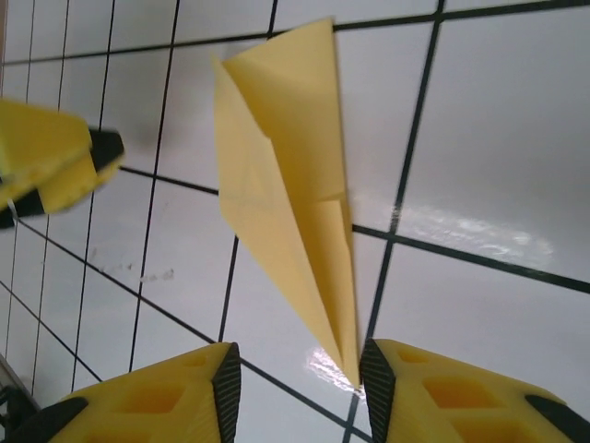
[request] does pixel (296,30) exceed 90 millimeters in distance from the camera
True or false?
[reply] true
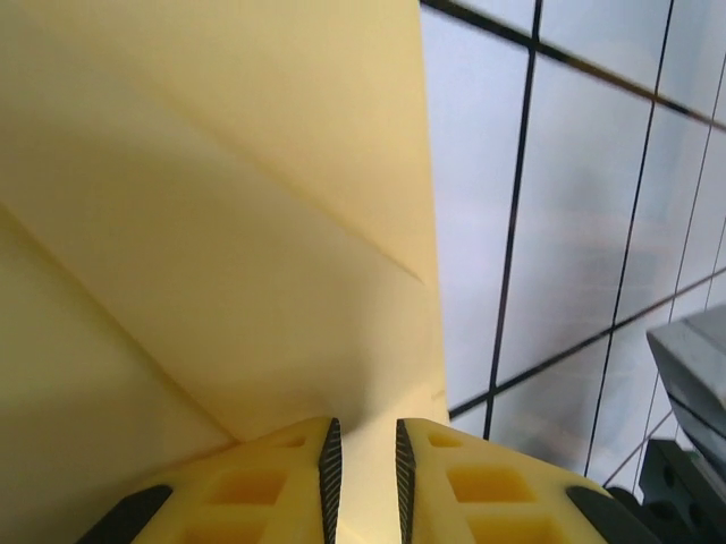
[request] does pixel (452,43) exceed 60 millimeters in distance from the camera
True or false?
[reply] true
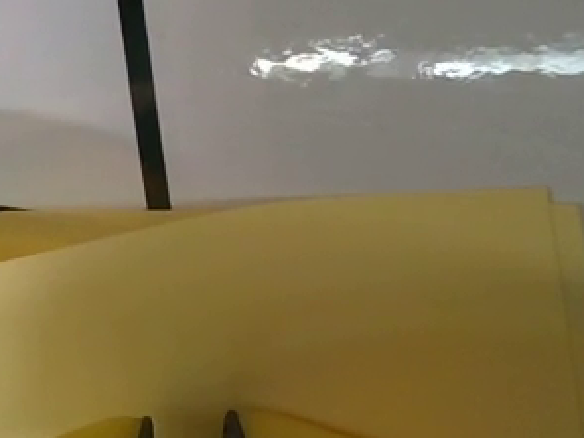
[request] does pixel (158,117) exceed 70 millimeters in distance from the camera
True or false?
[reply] true
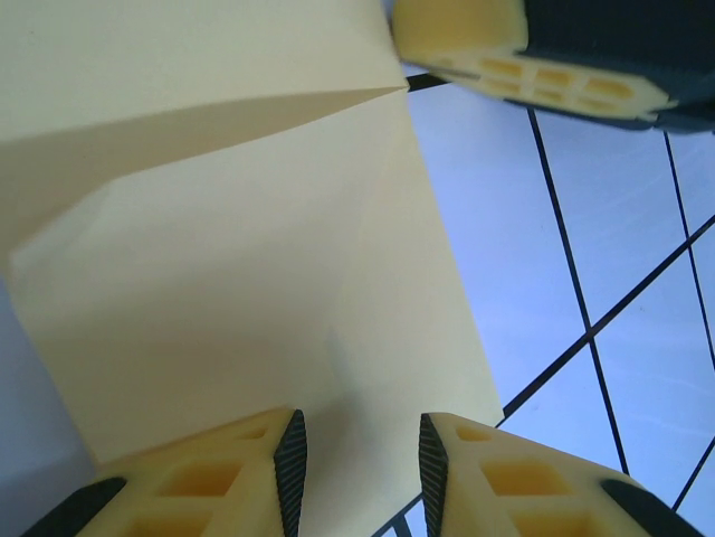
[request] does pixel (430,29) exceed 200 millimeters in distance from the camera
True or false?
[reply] false
